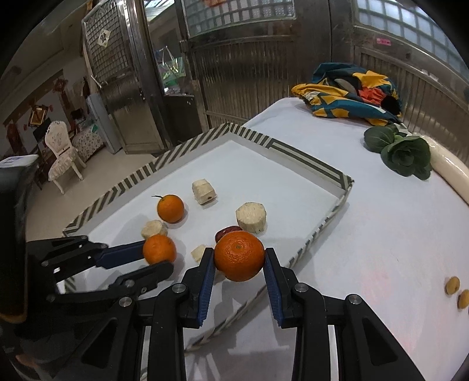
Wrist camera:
Tell me if the orange at (240, 254) is wider than 5.8 cm. Nope.
The orange at (240, 254) — depth in centimeters? 10.6 cm.
From the camera, how far is the colourful cloth in centimeters? 31.1 cm.
